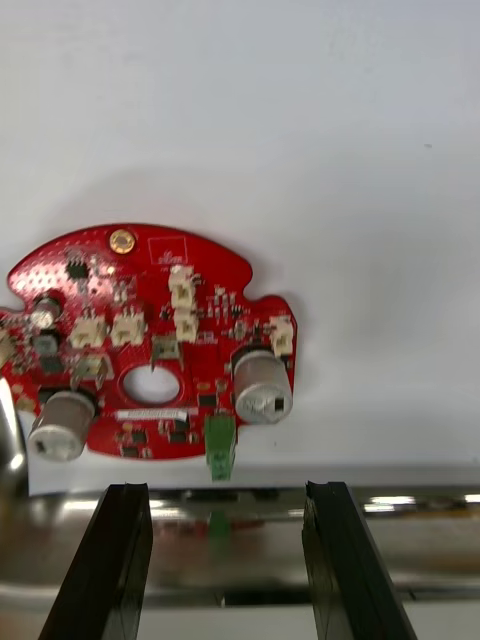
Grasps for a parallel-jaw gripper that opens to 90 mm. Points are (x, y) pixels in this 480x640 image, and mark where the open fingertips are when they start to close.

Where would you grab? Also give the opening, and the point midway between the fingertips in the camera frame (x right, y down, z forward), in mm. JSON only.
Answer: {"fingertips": [[46, 361], [91, 456]], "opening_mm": 42, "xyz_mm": [-50, 32, 123]}

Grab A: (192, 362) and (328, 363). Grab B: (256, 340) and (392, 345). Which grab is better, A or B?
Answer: A

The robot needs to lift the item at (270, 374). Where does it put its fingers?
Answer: [[196, 365], [323, 368]]

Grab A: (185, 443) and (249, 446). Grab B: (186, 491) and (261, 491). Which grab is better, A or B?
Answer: A

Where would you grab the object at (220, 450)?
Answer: [[174, 441], [266, 438]]

